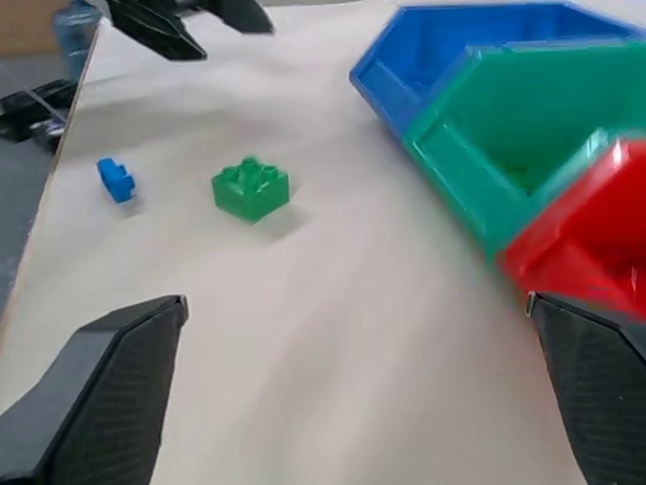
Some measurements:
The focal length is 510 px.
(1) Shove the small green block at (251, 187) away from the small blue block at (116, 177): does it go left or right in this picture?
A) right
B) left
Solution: A
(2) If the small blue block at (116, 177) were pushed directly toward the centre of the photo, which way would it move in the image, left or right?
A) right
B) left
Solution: A
